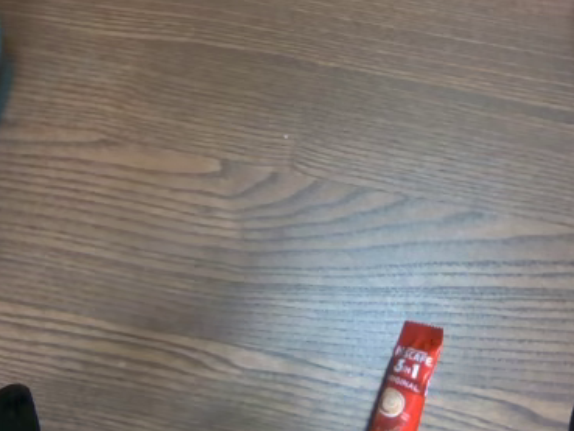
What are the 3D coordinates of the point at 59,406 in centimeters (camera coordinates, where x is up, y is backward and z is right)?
(-11.9, -31.1, -14.2)

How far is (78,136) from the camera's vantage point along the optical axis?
1.177ft

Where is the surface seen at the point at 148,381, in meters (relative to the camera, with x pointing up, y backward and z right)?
(-0.106, -0.317, -0.088)

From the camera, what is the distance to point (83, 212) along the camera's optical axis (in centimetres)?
34.4

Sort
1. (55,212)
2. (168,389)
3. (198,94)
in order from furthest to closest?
(198,94) > (55,212) > (168,389)

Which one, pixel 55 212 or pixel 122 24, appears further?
pixel 122 24

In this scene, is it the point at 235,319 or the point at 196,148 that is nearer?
the point at 235,319

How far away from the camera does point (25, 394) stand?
93 mm

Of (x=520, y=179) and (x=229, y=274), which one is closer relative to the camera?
(x=229, y=274)

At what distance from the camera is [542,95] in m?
0.383

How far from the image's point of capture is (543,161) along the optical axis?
1.209 feet

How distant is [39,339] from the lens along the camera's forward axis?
1.053 feet

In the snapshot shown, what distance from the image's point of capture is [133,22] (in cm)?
38.4

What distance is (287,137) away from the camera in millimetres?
365

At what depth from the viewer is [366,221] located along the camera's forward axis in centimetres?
35.1

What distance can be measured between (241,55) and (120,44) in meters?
0.090

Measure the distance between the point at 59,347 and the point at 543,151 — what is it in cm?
36.3

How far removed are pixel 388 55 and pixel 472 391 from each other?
24.9cm

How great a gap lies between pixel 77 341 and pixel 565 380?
322 millimetres

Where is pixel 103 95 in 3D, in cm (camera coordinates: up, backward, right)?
(8.6, -36.7, -13.2)

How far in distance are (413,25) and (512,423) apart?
0.296 m

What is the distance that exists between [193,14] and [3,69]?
0.467 feet

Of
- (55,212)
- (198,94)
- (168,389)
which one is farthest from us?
(198,94)
